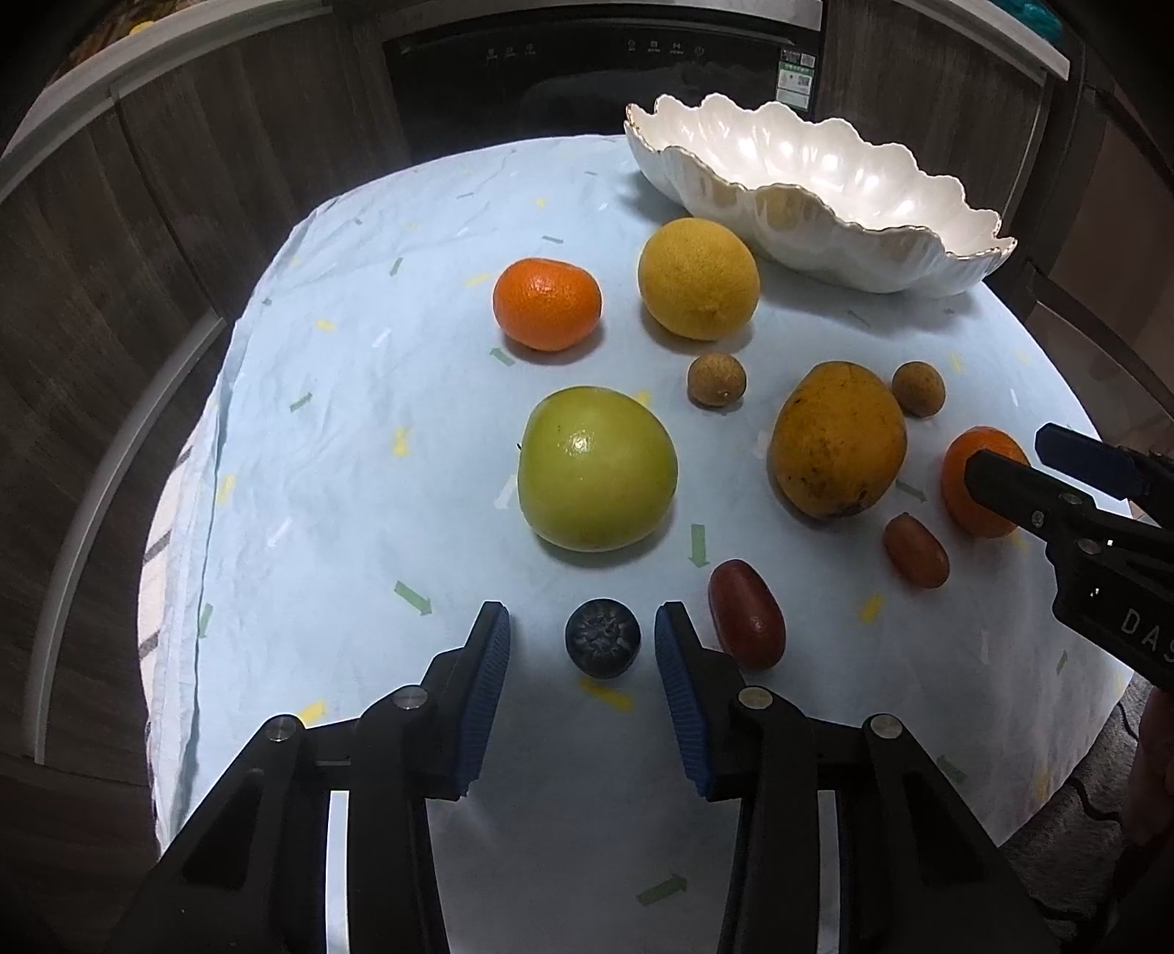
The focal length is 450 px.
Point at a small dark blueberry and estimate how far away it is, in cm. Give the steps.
Pixel: (602, 636)
Opposite edges: (580, 607), (627, 670)
Span in pixels = sqrt((627 - 580)^2 + (670 - 607)^2) = 79 px
Physical span: about 2.2 cm
Depth = focal length * physical span / span in pixels = 450 * 2.2 / 79 = 12.5 cm
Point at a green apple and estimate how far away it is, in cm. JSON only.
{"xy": [595, 468], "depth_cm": 11.2}
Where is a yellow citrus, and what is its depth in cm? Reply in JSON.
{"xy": [696, 278], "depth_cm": 15.7}
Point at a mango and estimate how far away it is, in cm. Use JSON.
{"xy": [837, 440], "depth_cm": 12.3}
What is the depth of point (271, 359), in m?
0.204
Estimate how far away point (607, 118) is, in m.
0.445
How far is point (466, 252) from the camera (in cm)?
24.1
